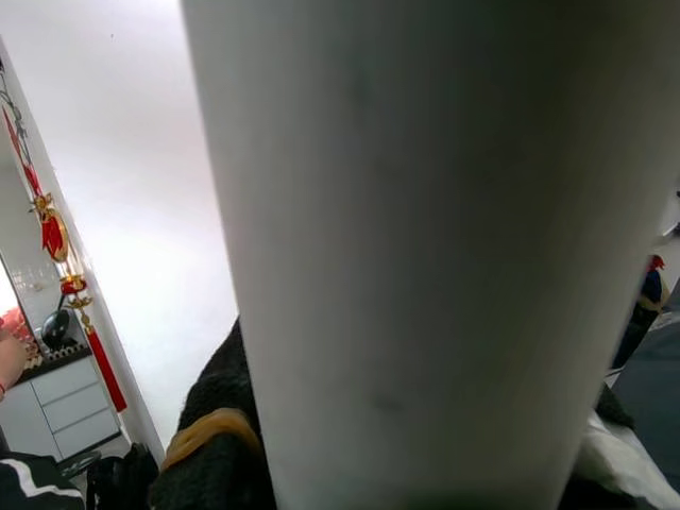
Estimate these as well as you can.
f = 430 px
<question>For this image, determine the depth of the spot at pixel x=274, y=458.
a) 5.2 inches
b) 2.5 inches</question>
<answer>b</answer>
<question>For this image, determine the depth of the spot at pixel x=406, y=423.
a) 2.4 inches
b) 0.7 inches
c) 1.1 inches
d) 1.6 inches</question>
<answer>a</answer>
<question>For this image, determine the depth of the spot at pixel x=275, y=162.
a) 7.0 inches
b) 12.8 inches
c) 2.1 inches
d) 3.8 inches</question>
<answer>c</answer>
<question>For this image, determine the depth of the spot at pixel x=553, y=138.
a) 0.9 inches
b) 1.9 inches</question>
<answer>b</answer>
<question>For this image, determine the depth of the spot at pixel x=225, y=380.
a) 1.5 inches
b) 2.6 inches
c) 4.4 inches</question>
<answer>b</answer>
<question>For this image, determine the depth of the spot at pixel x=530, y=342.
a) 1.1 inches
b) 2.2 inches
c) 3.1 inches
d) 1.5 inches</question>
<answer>b</answer>
